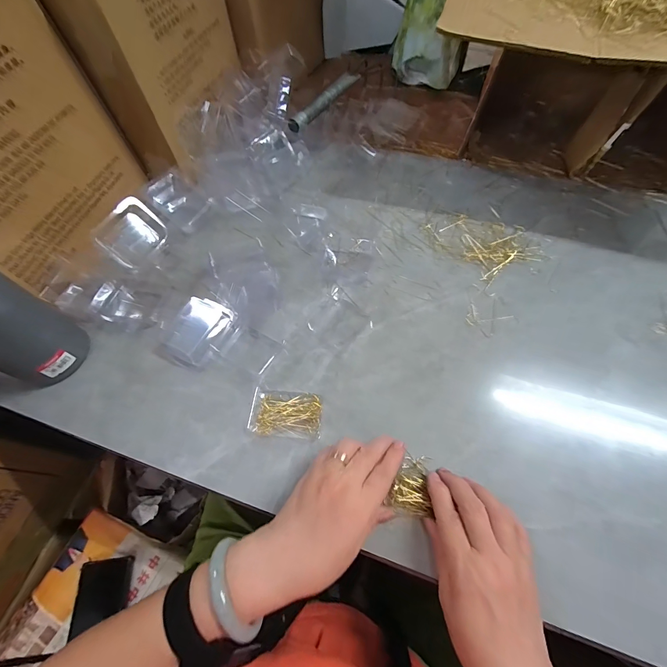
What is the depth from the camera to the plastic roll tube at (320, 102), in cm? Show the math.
Edge pixels: (289, 130), (355, 74)
Actual span across the line of sight ≈ 15.3 cm
Apparent span = √((355 − 289)² + (130 − 74)²) = 87 px
Focal length ≈ 330 px
Distance from the camera = focal length × actual span ÷ apparent span = 330 × 15.3 ÷ 87 = 58.0 cm
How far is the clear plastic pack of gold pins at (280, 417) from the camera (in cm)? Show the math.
Edge pixels: (250, 411), (320, 418)
Actual span across the line of sight ≈ 7.7 cm
Apparent span = √((320 − 250)² + (418 − 411)²) = 70 px
Distance from the camera = focal length × actual span ÷ apparent span = 330 × 7.7 ÷ 70 = 36.3 cm
